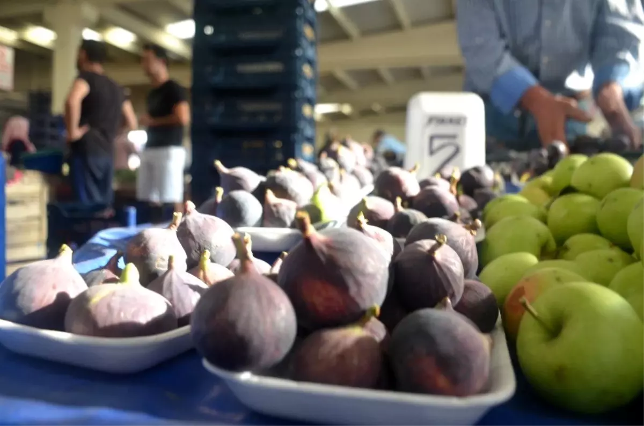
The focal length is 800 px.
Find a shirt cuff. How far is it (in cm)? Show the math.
Pixel: (511, 88)
Edges: (495, 105), (527, 70)
Size in the image = √((527 − 495)² + (105 − 70)²) = 47 px
Physical size ≈ 10.0 cm
Distance from the camera = focal length × physical size ÷ size in the image = 800 × 10.0 ÷ 47 = 170.2 cm
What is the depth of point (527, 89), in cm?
161.6
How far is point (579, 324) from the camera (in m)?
0.797
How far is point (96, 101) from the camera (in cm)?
226.4
